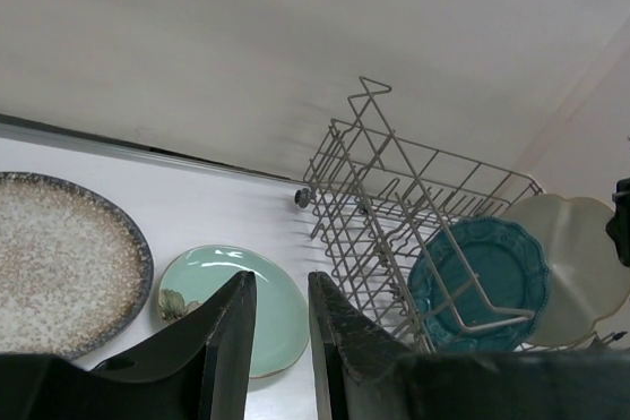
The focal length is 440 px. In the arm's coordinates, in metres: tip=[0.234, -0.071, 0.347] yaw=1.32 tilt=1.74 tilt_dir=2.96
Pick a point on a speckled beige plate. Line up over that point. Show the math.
Speckled beige plate: at (43, 266)
Where the gripper would land: below the image
Gap right in the image ≈ -0.161 m
Gap up in the image ≈ 0.247 m
Image right, in the arm's axes = (cos(yaw), sin(yaw)) = (cos(1.32), sin(1.32)) = (0.248, 0.969)
Image up, in the arm's axes = (-sin(yaw), cos(yaw)) = (-0.969, 0.248)
Move = gap right × image right + gap up × image up = -0.161 × (0.248, 0.969) + 0.247 × (-0.969, 0.248) = (-0.279, -0.095) m
New position = tip + move = (0.234, -0.071) + (-0.279, -0.095) = (-0.045, -0.166) m
Length of the move = √((-0.279)² + (-0.095)²) = 0.295 m
Lined up before the move (within 0.02 m)? 0.295 ≥ 0.02, so no
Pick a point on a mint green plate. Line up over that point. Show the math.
Mint green plate: at (197, 274)
Where the gripper would land: below the image
Gap right in the image ≈ 0.007 m
Gap up in the image ≈ 0.297 m
Image right, in the arm's axes = (cos(yaw), sin(yaw)) = (cos(1.32), sin(1.32)) = (0.248, 0.969)
Image up, in the arm's axes = (-sin(yaw), cos(yaw)) = (-0.969, 0.248)
Move = gap right × image right + gap up × image up = 0.007 × (0.248, 0.969) + 0.297 × (-0.969, 0.248) = (-0.286, 0.080) m
New position = tip + move = (0.234, -0.071) + (-0.286, 0.080) = (-0.052, 0.009) m
Length of the move = √((-0.286)² + 0.080²) = 0.297 m
Lined up before the move (within 0.02 m)? 0.297 ≥ 0.02, so no
